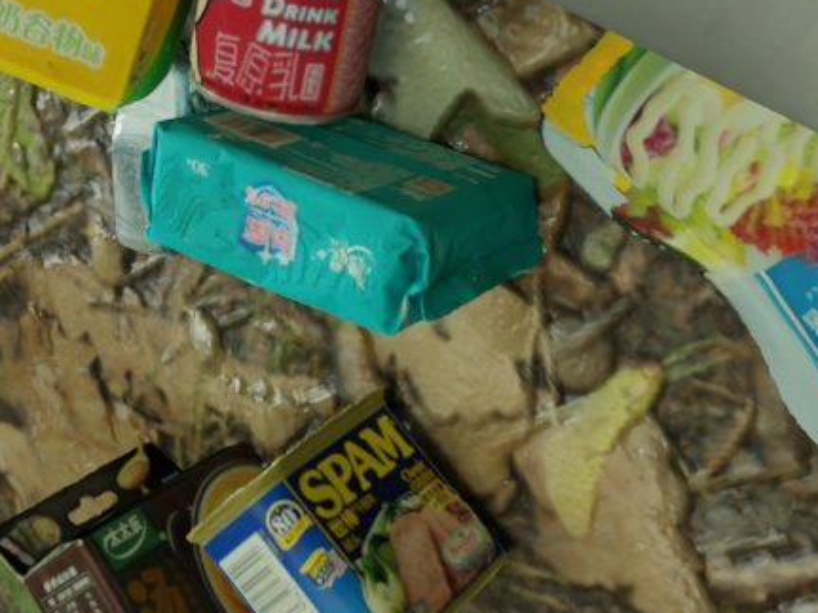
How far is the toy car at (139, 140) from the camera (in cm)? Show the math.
Edges: (180, 59), (141, 253)
Physical size ≈ 8.2 cm
Apparent size = √((180 − 141)² + (253 − 59)²) = 198 px
Focal length ≈ 1740 px
Distance = focal length × physical size ÷ apparent size = 1740 × 8.2 ÷ 198 = 72.1 cm
